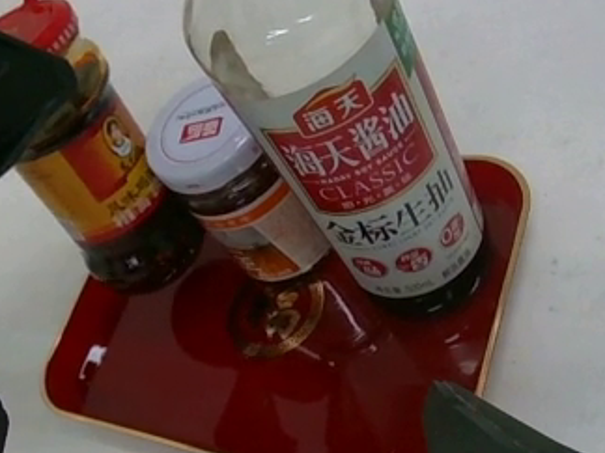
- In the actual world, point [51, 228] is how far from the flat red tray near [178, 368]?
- It comes to 17.4 cm.
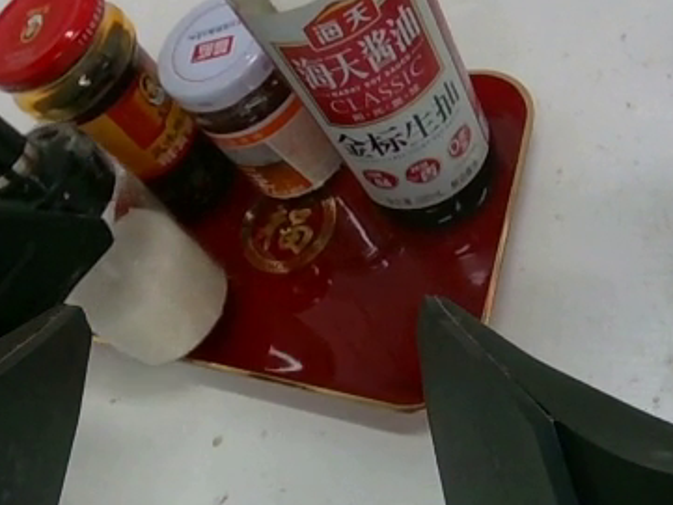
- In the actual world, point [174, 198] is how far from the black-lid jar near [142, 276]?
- It comes to 9.2 cm.
